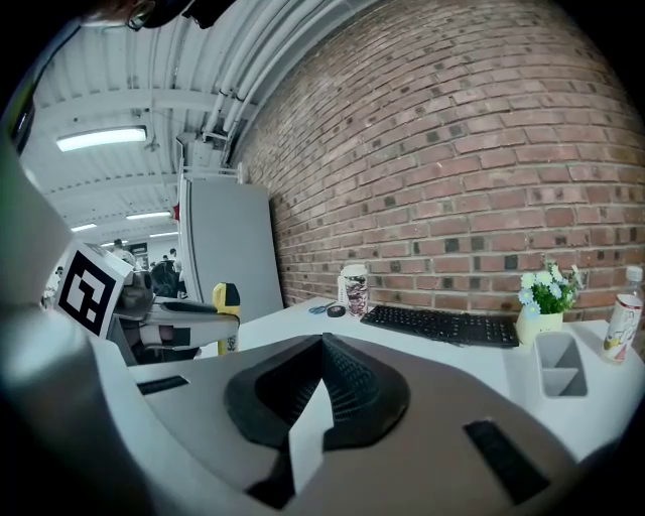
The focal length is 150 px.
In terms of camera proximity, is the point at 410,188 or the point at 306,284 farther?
the point at 306,284

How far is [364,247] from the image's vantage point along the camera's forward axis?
60.2 cm

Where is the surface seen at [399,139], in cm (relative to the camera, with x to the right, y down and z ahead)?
(26.5, -42.4, 41.6)

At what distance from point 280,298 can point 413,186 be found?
39.36 inches

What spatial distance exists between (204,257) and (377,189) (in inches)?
35.54

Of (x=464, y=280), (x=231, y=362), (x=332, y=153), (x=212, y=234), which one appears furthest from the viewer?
(x=212, y=234)

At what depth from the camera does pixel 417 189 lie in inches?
16.54

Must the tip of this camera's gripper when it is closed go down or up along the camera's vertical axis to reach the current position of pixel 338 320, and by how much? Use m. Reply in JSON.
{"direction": "down", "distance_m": 0.164}

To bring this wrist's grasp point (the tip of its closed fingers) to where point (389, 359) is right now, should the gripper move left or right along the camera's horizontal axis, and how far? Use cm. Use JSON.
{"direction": "right", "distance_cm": 4.2}

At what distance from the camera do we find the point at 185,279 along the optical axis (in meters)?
0.67

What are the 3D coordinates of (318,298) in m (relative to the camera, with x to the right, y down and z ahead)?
(-0.025, 0.205, 0.816)

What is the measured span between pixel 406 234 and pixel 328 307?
44.2cm

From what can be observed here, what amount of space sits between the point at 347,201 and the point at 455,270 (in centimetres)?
47.8

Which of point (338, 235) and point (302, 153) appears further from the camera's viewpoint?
point (302, 153)

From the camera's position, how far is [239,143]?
1.56m

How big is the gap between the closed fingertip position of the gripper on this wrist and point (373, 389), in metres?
0.06

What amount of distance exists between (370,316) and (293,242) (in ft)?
2.15

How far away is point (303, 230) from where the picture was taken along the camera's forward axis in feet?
2.81

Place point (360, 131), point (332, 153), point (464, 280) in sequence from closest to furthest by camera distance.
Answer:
1. point (464, 280)
2. point (360, 131)
3. point (332, 153)

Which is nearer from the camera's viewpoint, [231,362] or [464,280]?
[231,362]

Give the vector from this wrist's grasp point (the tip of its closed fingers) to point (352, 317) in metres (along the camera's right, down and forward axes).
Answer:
(0.112, 0.156, 0.429)

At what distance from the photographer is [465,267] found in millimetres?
357

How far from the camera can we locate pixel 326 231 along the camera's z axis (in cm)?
73.9

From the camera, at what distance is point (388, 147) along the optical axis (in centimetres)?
45.0

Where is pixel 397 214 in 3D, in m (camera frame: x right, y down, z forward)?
(0.255, -0.162, 0.484)

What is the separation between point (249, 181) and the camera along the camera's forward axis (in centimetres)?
137.0

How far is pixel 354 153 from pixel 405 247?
43.3 centimetres
